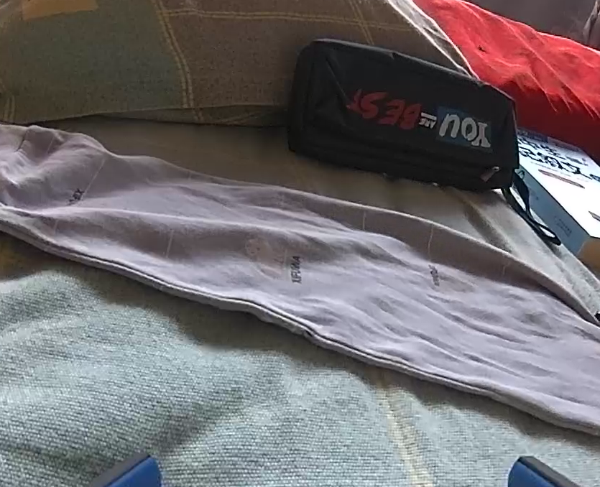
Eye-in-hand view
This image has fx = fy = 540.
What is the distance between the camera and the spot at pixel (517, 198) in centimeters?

45.3 cm

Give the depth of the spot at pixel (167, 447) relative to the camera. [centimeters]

14.6 cm

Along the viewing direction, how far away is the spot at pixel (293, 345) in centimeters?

20.4 cm

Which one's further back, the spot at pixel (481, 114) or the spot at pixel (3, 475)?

the spot at pixel (481, 114)

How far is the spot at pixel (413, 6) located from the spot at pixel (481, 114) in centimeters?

13.4 cm

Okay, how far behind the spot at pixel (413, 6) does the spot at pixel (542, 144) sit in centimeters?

12.6 cm

